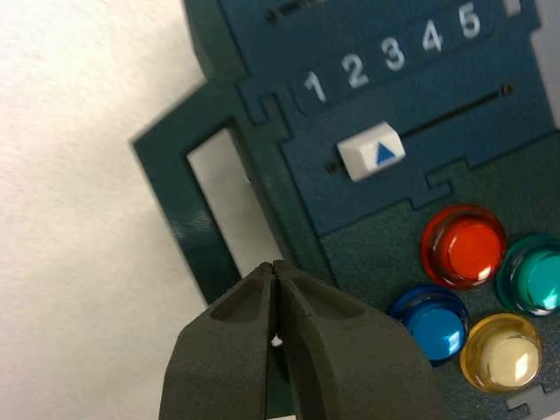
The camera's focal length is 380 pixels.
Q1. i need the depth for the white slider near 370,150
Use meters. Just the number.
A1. 0.132

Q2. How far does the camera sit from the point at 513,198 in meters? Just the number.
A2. 0.151

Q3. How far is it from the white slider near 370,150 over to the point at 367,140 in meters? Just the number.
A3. 0.004

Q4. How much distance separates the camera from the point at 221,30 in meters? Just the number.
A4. 0.123

